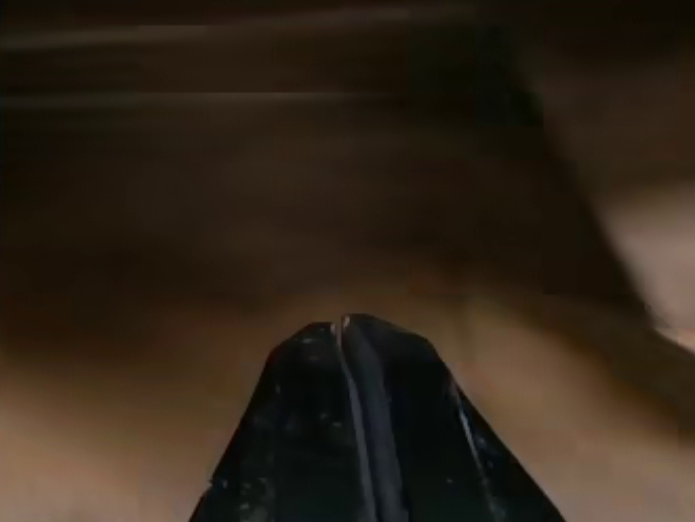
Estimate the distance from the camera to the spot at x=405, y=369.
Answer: Maybe 7.8 cm.
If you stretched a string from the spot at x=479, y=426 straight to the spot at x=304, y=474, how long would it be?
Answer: Around 1.7 cm.
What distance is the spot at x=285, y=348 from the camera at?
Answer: Approximately 8.1 cm.
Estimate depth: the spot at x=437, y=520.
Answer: I'd estimate 6.4 cm.
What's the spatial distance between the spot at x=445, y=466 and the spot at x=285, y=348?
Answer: Best guess: 2.0 cm.
